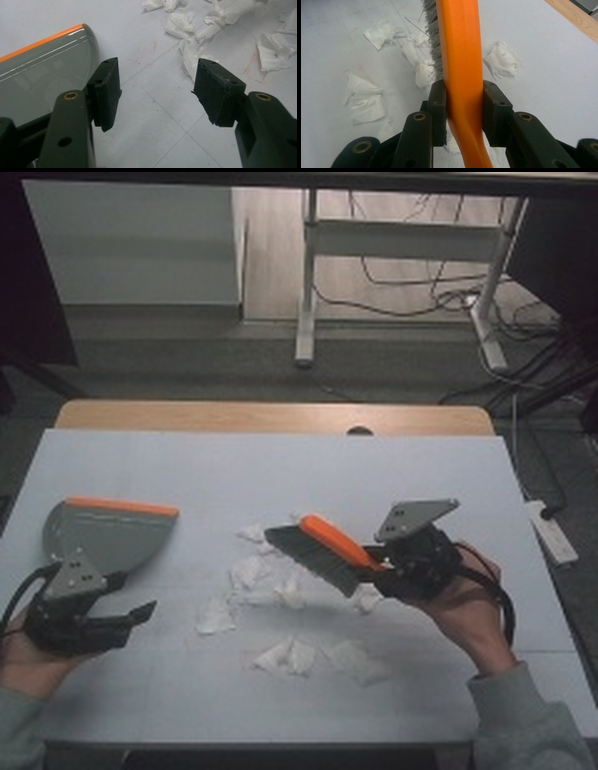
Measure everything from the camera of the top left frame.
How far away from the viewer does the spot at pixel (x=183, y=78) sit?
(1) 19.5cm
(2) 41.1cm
(1) 19.5cm
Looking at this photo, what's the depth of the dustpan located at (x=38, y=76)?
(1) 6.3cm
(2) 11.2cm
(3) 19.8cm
(3) 19.8cm
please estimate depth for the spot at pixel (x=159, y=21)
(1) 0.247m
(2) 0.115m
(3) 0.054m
(1) 0.247m
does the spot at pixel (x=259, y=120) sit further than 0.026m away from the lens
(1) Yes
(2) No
(1) Yes
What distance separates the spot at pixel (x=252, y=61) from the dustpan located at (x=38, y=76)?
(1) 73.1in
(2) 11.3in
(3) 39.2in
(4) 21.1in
(2) 11.3in
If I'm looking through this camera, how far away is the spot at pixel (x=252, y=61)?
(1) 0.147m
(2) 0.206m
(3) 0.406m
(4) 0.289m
(2) 0.206m
